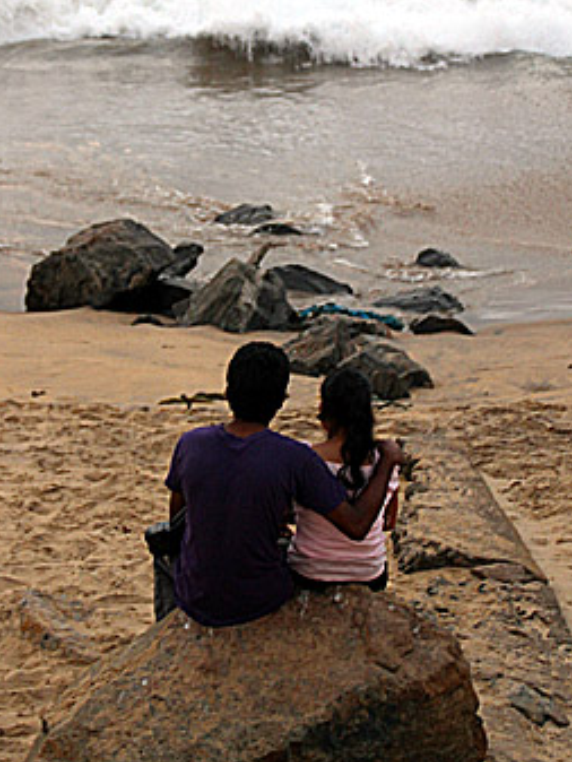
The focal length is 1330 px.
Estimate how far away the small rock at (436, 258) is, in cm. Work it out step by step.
Opposite edges: (414, 262), (463, 266)
Real size ≈ 38.9 cm
Size in pixels = √((463 - 414)² + (266 - 262)²) = 49 px
Distance from the camera = focal length · real size / size in pixels = 1330 · 38.9 / 49 = 1055.9 cm
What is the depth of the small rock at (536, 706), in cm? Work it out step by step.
Opposite edges: (511, 691), (567, 726)
Real size ≈ 20.7 cm
Size in pixels = √((567 - 511)² + (726 - 691)²) = 66 px
Distance from the camera = focal length · real size / size in pixels = 1330 · 20.7 / 66 = 417.1 cm
